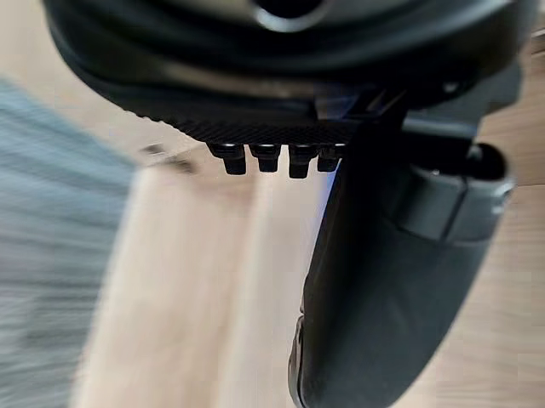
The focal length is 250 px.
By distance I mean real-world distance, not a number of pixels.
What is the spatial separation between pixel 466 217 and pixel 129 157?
70.2 centimetres

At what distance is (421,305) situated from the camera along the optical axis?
0.05 meters

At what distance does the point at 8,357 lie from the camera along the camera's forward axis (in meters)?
0.46

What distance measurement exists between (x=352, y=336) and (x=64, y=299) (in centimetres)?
68.7

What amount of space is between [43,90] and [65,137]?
0.13 m

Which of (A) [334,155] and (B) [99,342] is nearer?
(A) [334,155]

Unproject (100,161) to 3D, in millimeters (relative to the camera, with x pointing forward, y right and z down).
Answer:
(580, -418, -125)

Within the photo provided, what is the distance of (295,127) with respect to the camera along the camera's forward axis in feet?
0.20

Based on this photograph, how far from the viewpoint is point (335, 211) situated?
57mm

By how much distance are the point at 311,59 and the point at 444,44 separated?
2.1cm

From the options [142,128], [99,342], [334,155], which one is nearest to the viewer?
[334,155]

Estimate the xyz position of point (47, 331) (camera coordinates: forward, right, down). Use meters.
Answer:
(0.505, -0.478, 0.234)

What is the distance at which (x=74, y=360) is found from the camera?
0.54 metres

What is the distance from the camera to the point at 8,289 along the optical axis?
46.5 centimetres

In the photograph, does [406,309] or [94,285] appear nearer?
[406,309]

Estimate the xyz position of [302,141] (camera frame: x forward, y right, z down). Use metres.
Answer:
(0.075, 0.006, -0.022)

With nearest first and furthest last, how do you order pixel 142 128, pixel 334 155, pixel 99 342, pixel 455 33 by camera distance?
pixel 455 33 < pixel 334 155 < pixel 142 128 < pixel 99 342

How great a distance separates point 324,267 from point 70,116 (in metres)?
0.63

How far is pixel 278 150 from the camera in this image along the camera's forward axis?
0.447 ft

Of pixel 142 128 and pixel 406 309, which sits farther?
pixel 142 128

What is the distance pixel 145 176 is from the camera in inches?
24.61

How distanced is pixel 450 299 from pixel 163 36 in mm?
69

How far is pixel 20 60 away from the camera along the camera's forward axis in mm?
366
